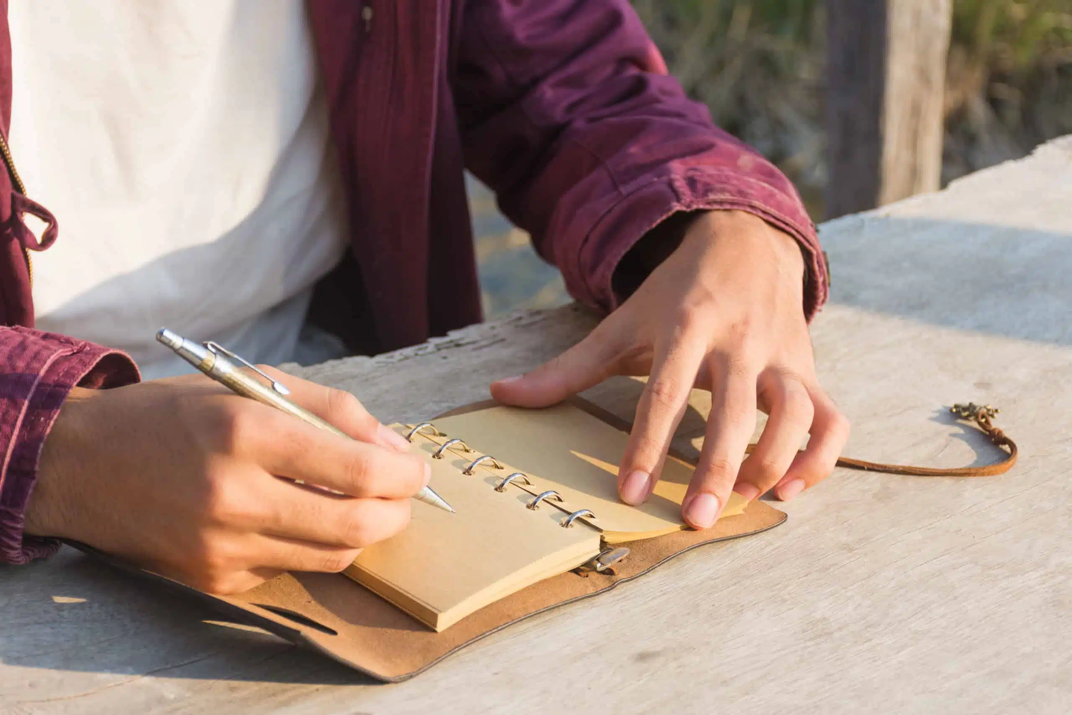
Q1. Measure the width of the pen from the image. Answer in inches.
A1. 0.4

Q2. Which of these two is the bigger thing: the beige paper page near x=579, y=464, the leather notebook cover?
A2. leather notebook cover

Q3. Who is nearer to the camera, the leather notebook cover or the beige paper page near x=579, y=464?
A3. leather notebook cover

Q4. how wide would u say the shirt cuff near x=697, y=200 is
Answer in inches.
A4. 4.1

